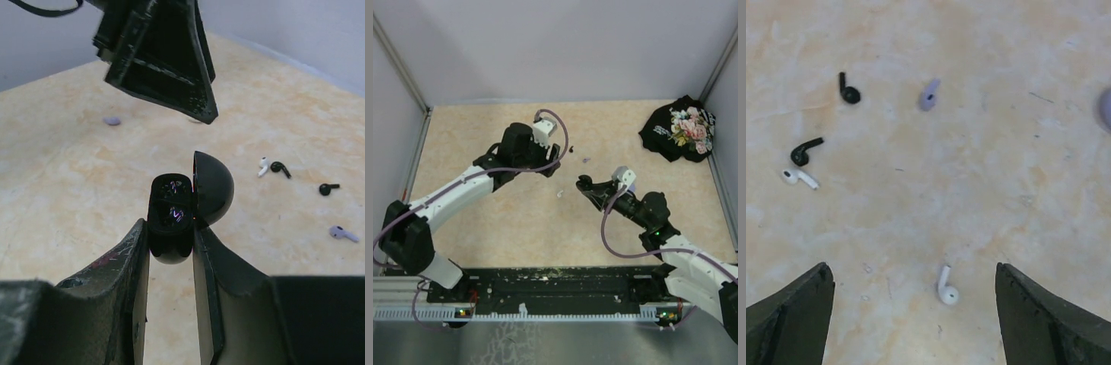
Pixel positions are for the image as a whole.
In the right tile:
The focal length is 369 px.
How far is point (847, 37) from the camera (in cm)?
34.2
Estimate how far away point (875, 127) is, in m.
0.332
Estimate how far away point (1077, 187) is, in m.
0.337
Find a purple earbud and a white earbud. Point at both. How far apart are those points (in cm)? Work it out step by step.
Purple earbud: at (928, 94), depth ≈ 32.5 cm
White earbud: at (944, 288), depth ≈ 31.0 cm
Offset across the image ≈ 16.9 cm
Depth offset = 32.5 − 31.0 = 1.5 cm
Total distance = √(offset across the image² + depth offset²) = √(16.9² + 1.5²) = 17.0 cm
